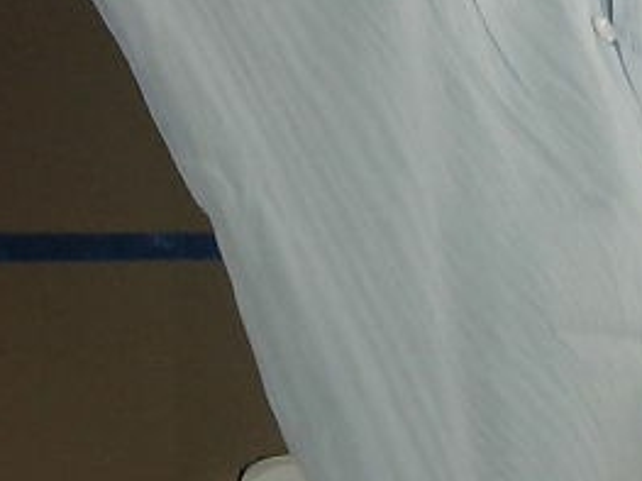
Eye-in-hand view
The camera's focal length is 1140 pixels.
The surface at (142, 340) appears at a camera distance of 43.0cm.
The surface at (130, 306) appears at a camera distance of 42.7cm.
The surface at (174, 279) appears at a camera distance of 43.1cm.
The surface at (74, 186) appears at a camera distance of 41.7cm.
The surface at (220, 472) appears at a camera distance of 44.3cm.
